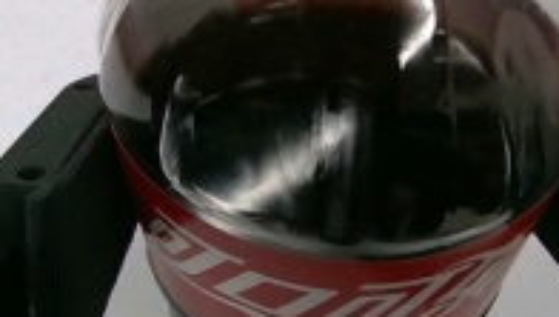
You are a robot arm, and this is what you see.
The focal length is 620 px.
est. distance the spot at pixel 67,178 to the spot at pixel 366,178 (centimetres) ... 4
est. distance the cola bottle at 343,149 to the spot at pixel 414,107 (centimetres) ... 1
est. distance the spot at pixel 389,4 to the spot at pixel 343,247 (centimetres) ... 3
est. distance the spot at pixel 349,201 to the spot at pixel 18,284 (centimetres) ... 4
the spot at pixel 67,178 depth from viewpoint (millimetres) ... 77
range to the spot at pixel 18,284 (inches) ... 3
